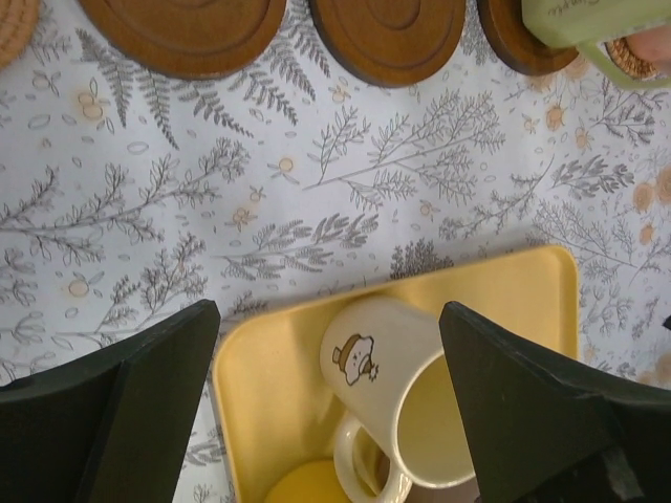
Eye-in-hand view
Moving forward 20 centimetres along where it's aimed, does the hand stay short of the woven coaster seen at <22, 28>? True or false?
False.

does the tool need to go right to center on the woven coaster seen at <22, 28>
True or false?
False.

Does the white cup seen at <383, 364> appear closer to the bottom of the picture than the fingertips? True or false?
True.

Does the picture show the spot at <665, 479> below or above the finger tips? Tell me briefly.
The spot at <665, 479> appears below the finger tips in the picture.

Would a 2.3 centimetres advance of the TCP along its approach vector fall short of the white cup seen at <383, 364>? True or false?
False.

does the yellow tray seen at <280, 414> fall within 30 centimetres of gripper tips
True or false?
True.

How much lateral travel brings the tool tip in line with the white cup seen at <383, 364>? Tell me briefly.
2.7 centimetres to the right, more or less.

